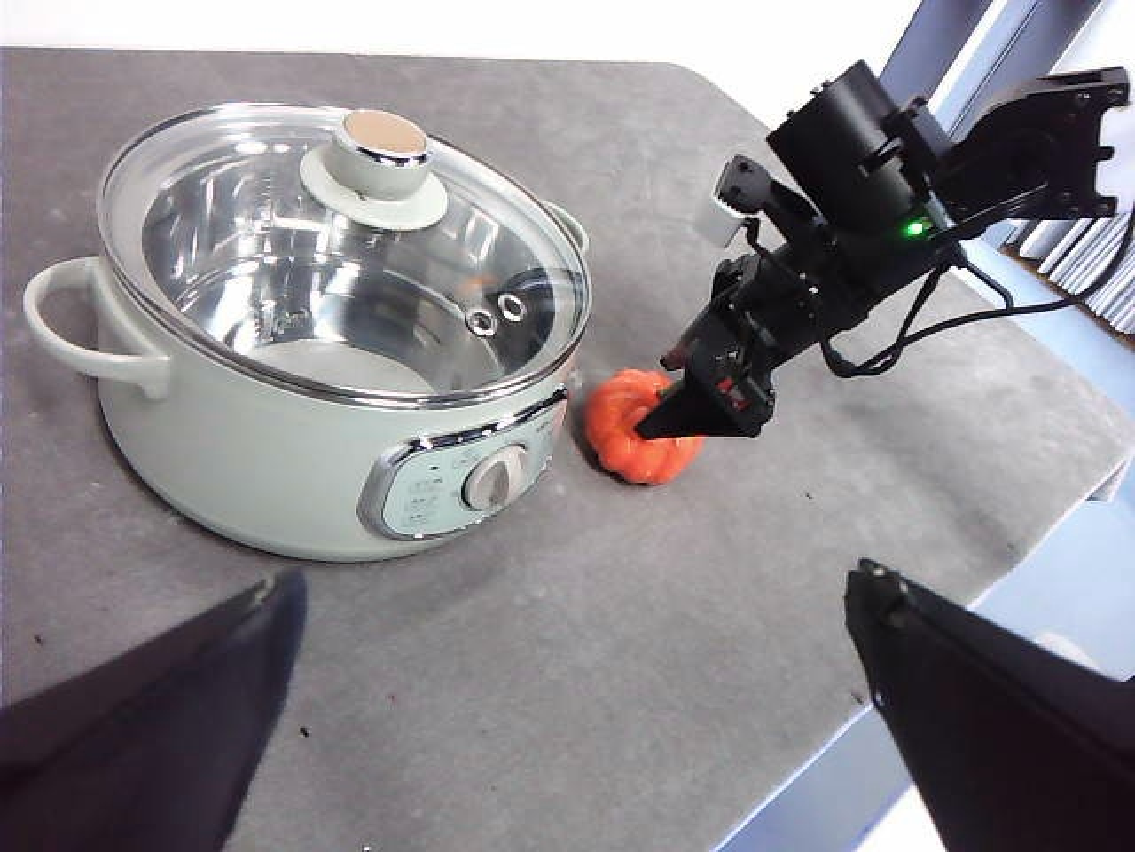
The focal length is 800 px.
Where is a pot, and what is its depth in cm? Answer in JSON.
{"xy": [341, 311], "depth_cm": 52.3}
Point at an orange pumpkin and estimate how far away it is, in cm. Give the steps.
Pixel: (625, 398)
Endpoints: (610, 381), (669, 480)
Apparent span = √((669 - 610)² + (480 - 381)²) = 115 px
Actual span ≈ 7.8 cm
Distance from the camera = focal length · actual span / apparent span = 800 · 7.8 / 115 = 54.3 cm
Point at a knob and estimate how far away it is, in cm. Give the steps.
Pixel: (493, 483)
Endpoints: (463, 497), (525, 466)
Apparent span = √((525 - 463)² + (497 - 466)²) = 69 px
Actual span ≈ 3.6 cm
Distance from the camera = focal length · actual span / apparent span = 800 · 3.6 / 69 = 41.7 cm
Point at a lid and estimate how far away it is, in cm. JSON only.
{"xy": [447, 293], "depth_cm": 51.3}
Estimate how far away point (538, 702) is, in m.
0.42
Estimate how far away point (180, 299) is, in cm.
42.7
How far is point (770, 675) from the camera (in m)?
0.48
